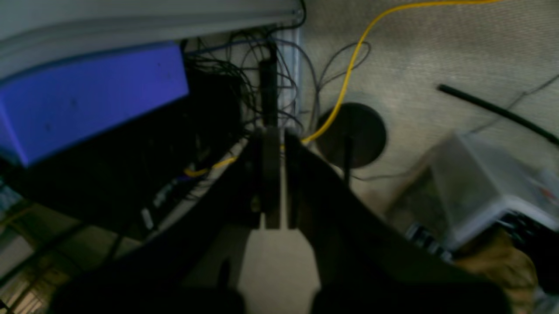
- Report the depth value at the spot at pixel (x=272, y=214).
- Somewhere near 97 mm.
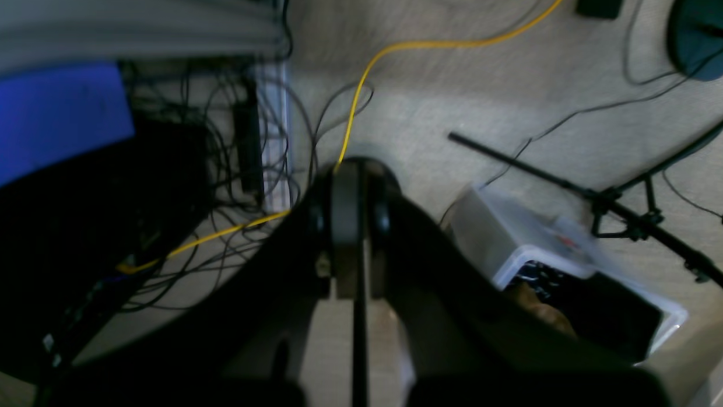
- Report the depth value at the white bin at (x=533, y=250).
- Somewhere near 536 mm.
